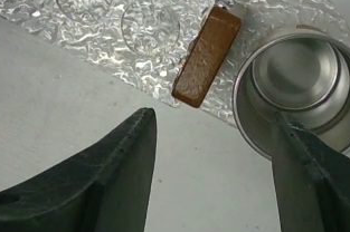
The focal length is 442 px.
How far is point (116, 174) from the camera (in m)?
0.092
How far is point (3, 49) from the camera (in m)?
0.348
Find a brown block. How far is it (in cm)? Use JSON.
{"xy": [206, 56], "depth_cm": 24.8}
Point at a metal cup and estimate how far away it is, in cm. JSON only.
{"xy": [303, 91], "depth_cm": 32.6}
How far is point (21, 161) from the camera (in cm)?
36.7
